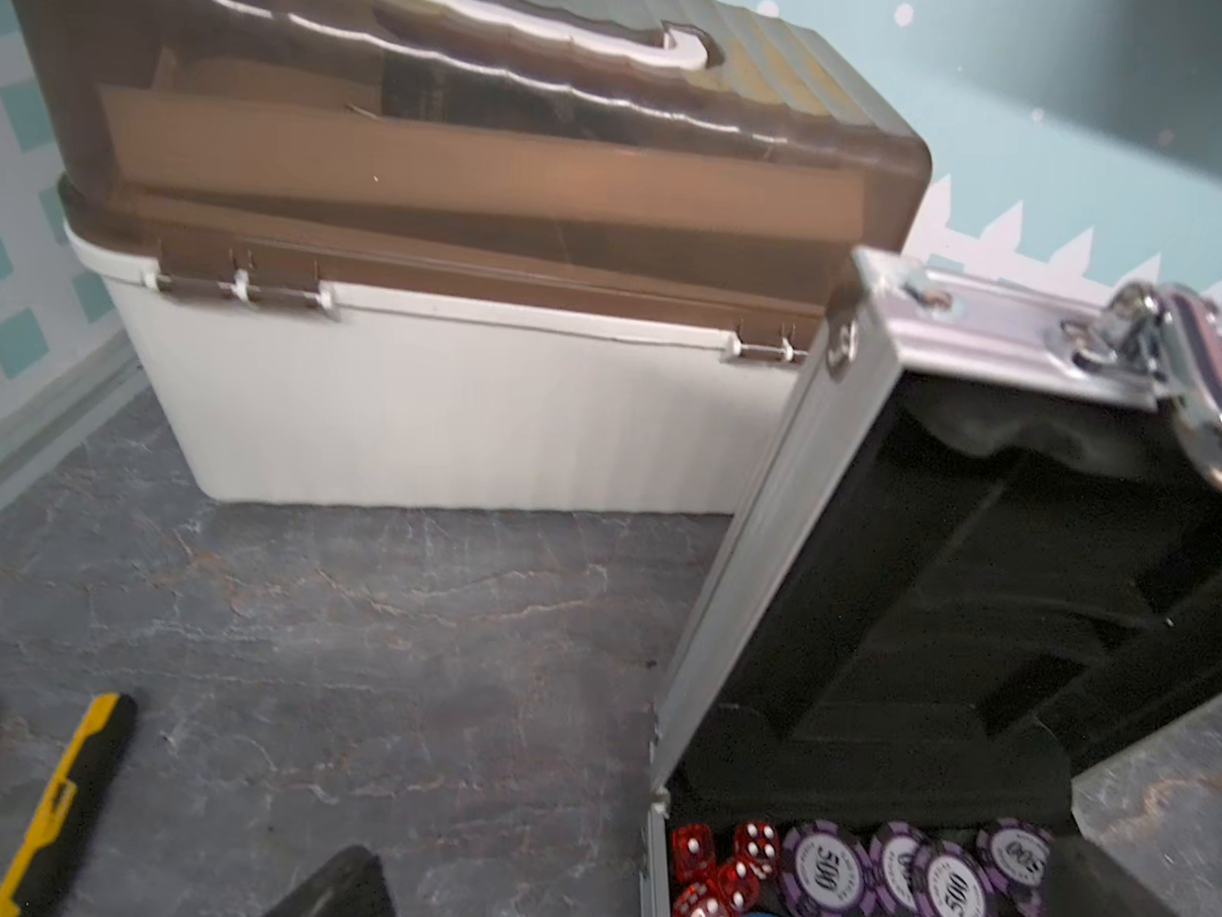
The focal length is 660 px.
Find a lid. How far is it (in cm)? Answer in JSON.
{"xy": [480, 116], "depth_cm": 22.1}
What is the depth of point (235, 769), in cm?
25.5
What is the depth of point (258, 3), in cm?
19.0
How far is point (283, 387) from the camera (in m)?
0.273
